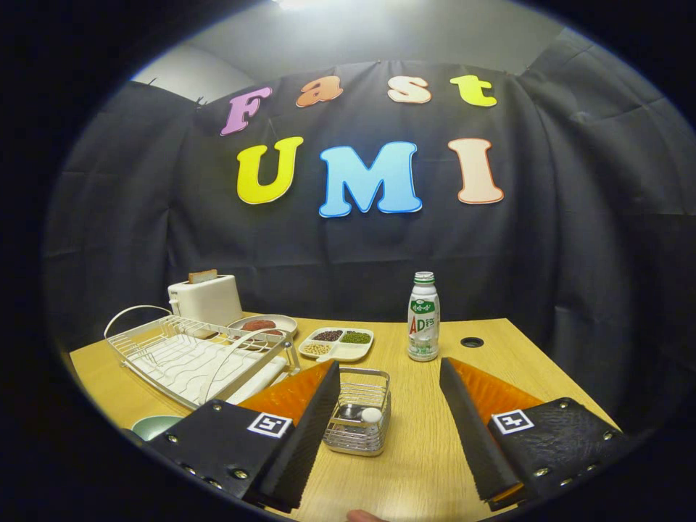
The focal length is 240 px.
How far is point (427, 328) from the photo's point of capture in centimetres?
40.8

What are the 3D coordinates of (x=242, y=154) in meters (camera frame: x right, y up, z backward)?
(-0.497, 0.539, -0.894)

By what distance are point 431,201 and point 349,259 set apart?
360 mm

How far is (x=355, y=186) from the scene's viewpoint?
2.621ft

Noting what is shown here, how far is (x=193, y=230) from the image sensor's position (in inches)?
36.55

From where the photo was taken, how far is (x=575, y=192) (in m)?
0.473

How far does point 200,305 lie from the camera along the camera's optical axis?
0.546 m

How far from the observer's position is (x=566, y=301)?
529 millimetres

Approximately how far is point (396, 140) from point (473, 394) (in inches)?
35.16

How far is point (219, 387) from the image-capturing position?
11.75 inches

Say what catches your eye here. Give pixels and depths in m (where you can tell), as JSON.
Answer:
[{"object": "smooth wood-grain table", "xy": [422, 449]}, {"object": "shiny wire-metal basket", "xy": [359, 413]}, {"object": "glossy plastic bottle", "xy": [424, 319], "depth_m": 0.408}, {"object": "white coated-wire dish rack", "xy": [194, 359]}]

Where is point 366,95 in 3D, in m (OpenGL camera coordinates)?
(0.031, 0.800, -0.764)

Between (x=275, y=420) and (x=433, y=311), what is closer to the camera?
(x=275, y=420)

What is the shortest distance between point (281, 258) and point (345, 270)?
250 mm

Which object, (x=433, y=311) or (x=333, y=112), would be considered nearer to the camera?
(x=433, y=311)

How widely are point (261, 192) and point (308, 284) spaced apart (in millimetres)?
460

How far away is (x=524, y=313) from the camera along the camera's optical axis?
65.6 centimetres

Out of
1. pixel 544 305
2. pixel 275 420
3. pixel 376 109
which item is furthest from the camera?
pixel 376 109
